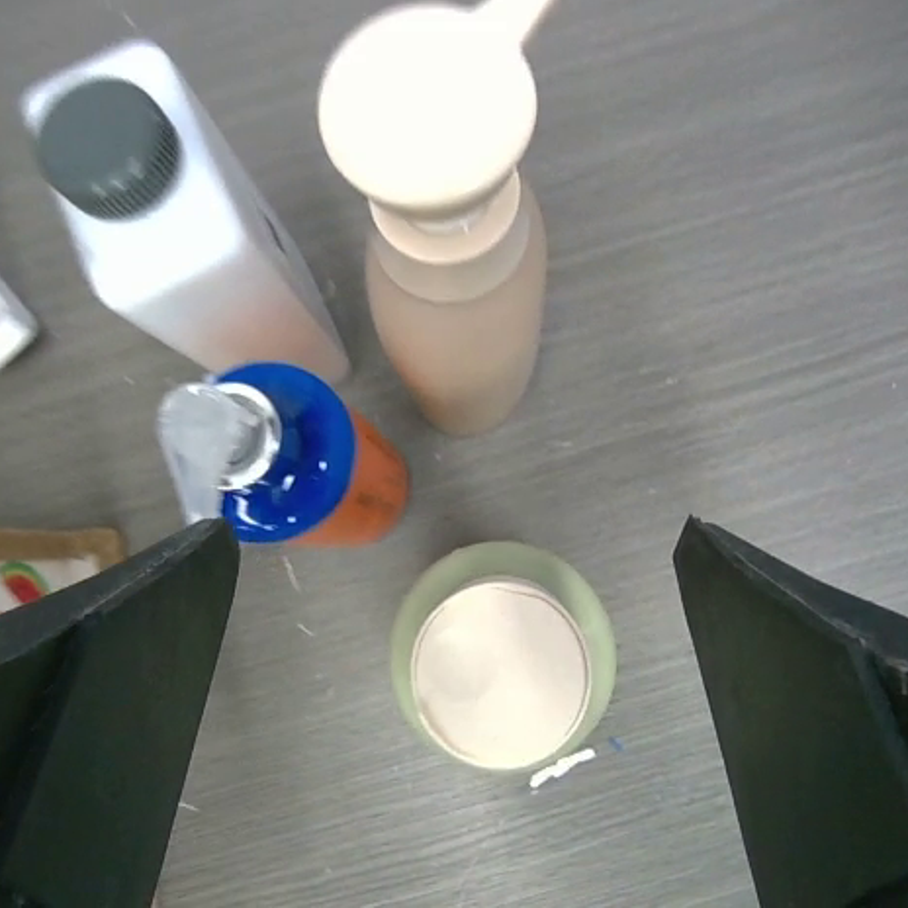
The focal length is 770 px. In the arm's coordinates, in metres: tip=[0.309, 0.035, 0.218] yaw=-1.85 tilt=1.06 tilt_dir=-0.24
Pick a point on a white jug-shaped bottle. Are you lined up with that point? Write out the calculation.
White jug-shaped bottle: at (429, 90)
Where the gripper would land if lowered vertically: (491, 567)
Error right in the image ≈ -0.006 m
Error up in the image ≈ 0.096 m
Image right, in the arm's axes = (cos(yaw), sin(yaw)) = (cos(-1.85), sin(-1.85)) = (-0.276, -0.961)
Image up, in the arm's axes = (-sin(yaw), cos(yaw)) = (0.961, -0.276)
Move = error right * image right + error up * image up = -0.006 * (-0.276, -0.961) + 0.096 * (0.961, -0.276) = (0.094, -0.021) m
Target = tip + move = (0.309, 0.035) + (0.094, -0.021) = (0.403, 0.014) m
Length of the move = sqrt(0.094^2 + (-0.021)^2) = 0.096 m
Lined up (within 0.02 m)? 0.096 >= 0.02, so no
